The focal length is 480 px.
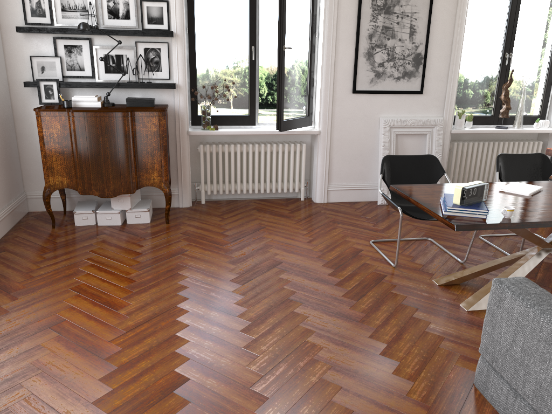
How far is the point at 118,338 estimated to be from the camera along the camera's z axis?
3014 millimetres

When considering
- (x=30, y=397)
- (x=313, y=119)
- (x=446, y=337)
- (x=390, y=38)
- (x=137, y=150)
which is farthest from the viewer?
(x=313, y=119)

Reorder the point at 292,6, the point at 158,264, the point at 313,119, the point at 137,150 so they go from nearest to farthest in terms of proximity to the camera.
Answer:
the point at 158,264 < the point at 137,150 < the point at 292,6 < the point at 313,119

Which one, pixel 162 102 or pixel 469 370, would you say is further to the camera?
pixel 162 102

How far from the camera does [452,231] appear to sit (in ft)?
16.6

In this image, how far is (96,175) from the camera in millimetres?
4750

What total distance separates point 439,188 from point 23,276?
11.1 feet

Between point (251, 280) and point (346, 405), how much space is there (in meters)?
1.55

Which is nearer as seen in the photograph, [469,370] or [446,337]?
[469,370]

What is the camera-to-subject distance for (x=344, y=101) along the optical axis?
5.67 metres

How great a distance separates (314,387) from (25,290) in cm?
236

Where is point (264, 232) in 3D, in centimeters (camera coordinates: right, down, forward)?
(-11, 15, 494)

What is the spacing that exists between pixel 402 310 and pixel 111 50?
12.4 feet

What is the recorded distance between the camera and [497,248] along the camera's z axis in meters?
4.60

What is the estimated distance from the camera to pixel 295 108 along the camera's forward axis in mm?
5556

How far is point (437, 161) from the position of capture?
4506 mm

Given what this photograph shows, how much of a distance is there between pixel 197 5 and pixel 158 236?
263cm

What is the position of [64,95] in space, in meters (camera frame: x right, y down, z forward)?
(-2.26, -1.31, 5.11)

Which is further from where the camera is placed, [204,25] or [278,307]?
[204,25]

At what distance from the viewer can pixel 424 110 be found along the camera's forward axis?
5873 mm

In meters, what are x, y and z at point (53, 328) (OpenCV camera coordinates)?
(-1.45, 0.72, 3.11)

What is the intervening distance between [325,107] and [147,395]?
403 cm

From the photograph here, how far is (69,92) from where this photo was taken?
5.11 meters
